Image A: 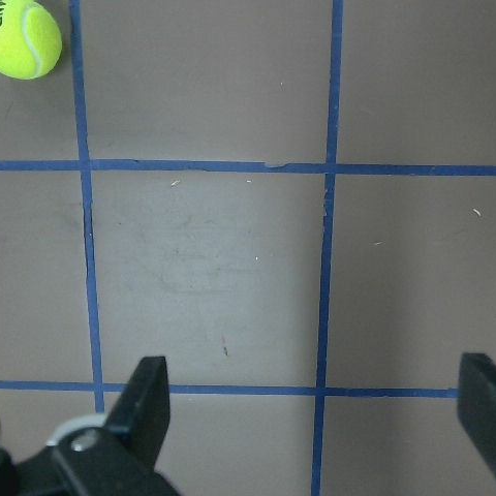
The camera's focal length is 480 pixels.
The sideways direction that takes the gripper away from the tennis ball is right.
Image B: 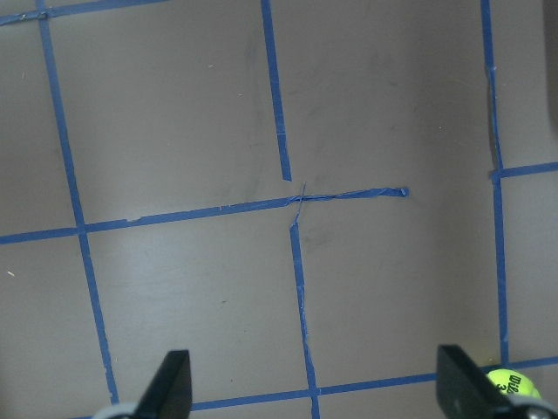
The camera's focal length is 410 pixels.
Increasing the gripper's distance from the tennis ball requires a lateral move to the left.
